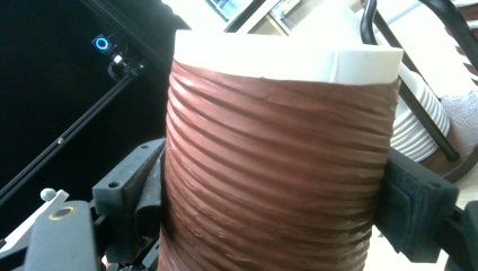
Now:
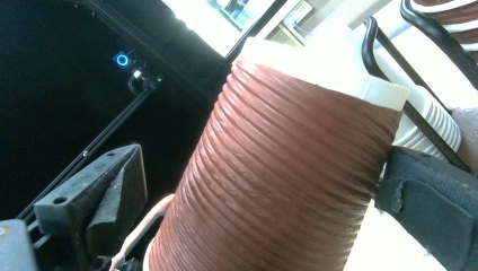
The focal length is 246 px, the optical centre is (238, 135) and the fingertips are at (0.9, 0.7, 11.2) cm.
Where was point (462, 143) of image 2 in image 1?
[451, 130]
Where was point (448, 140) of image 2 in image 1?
[439, 125]
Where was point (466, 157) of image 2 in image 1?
[454, 143]
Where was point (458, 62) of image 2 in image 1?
[460, 40]
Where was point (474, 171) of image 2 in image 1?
[462, 157]
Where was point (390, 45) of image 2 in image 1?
[387, 29]
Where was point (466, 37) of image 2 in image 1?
[470, 13]
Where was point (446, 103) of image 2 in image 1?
[436, 92]
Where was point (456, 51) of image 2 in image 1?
[459, 26]
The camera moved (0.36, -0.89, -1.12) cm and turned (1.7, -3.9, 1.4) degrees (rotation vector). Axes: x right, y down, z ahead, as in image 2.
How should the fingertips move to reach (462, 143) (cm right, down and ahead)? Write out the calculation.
In image 1: (451, 130)
Lens distortion: small
Without the rotation = (451, 130) rotated by (-1.7, 3.9, -1.4) degrees = (482, 131)
Disparity in x = 482 - 462 = 20 px
Pixels from centre = 482 - 238 = 244 px
Depth = (focal length * move right - pixels from centre * move ahead) / disparity = (246 * 0.36 - 244 * (-1.12)) / 20 = (88.56 - (-273.28)) / 20 = 361.84 / 20 = 18.1 cm
Right of the camera ~ 16.7 cm
Down from the camera ~ 0.6 cm
From the fingertips = (right, down, depth) - fingertips = (16.7, 0.6, 18.1) - (0.9, 0.7, 11.2) = (15.8, -0.1, 6.9) cm
Between the fingers? no
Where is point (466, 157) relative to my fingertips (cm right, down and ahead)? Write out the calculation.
In image 1: (454, 143)
Lens distortion: small
Without the rotation = (454, 143) rotated by (-1.7, 3.9, -1.4) degrees = (486, 145)
Disparity in x = 486 - 466 = 20 px
Pixels from centre = 486 - 238 = 248 px
Depth = (focal length * move right - pixels from centre * move ahead) / disparity = (246 * 0.36 - 248 * (-1.12)) / 20 = (88.56 - (-277.76)) / 20 = 366.32 / 20 = 18.3 cm
Right of the camera ~ 17.1 cm
Down from the camera ~ 1.6 cm
From the fingertips = (right, down, depth) - fingertips = (17.1, 1.6, 18.3) - (0.9, 0.7, 11.2) = (16.2, 0.9, 7.1) cm
Between the fingers? no
